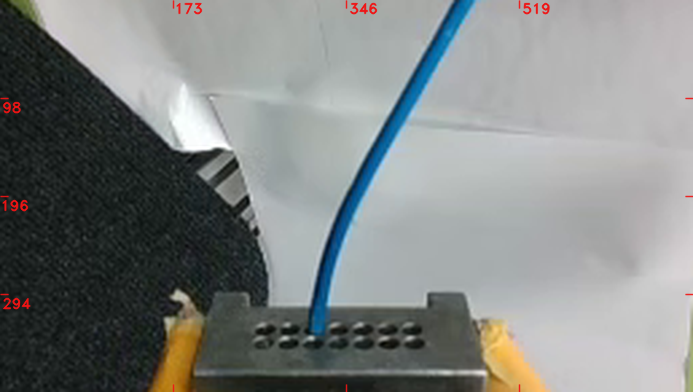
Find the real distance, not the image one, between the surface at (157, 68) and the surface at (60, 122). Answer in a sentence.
The surface at (60, 122) lies at a distance from the surface at (157, 68) of about 6.2 cm.

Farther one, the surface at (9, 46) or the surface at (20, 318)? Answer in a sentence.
Measured from the camera, the farther of the surface at (9, 46) and the surface at (20, 318) is the surface at (9, 46).

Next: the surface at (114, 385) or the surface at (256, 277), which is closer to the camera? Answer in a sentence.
Comparing the surface at (114, 385) and the surface at (256, 277), the smaller distance from the camera belongs to the surface at (114, 385).

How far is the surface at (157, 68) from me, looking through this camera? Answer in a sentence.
The surface at (157, 68) lies at roughly 46.7 cm from the camera.

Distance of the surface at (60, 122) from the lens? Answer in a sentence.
The surface at (60, 122) sits 45.6 cm from the camera.

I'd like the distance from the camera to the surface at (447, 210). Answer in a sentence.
The surface at (447, 210) lies at roughly 40.9 cm from the camera.

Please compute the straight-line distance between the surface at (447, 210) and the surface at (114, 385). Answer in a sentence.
The 3D distance between the surface at (447, 210) and the surface at (114, 385) comes to 19.4 cm.

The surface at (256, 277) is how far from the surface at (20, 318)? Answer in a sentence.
Measured in 3D, the distance from the surface at (20, 318) to the surface at (256, 277) is 14.7 cm.

